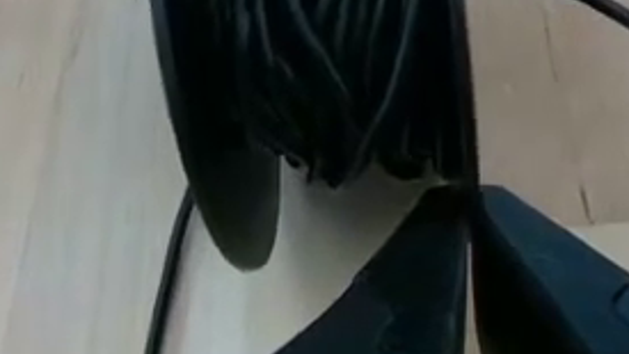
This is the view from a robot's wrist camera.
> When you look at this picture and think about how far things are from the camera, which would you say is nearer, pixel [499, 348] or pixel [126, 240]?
pixel [499, 348]
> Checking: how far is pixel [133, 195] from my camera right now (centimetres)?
14.6
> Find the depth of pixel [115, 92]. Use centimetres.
15.8
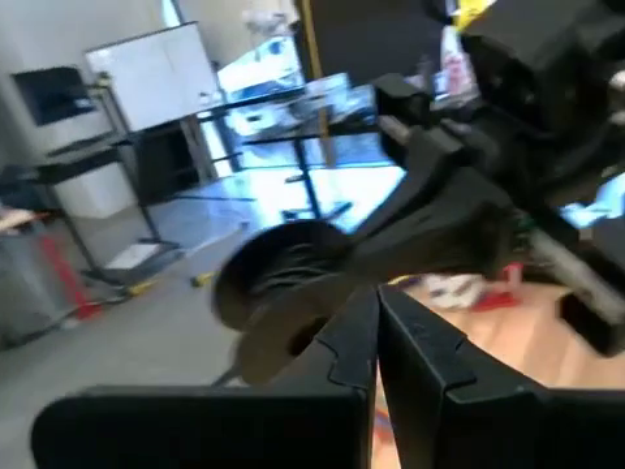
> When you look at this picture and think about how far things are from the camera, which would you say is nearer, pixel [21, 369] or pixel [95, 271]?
pixel [21, 369]
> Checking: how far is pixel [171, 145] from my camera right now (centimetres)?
454.5
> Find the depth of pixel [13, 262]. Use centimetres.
282.3
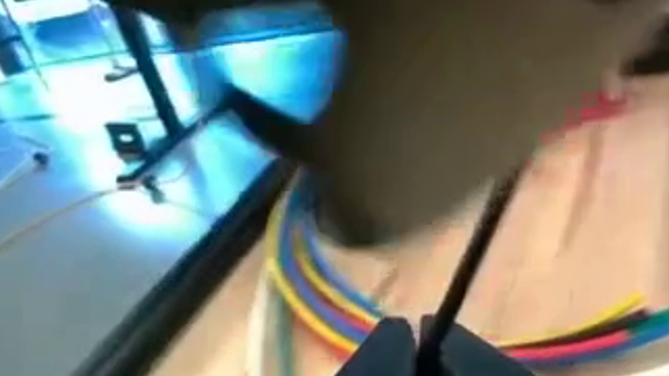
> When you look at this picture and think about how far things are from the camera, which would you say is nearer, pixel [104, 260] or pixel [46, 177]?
pixel [104, 260]
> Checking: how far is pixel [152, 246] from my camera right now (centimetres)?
222.6
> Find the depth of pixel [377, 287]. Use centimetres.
35.1
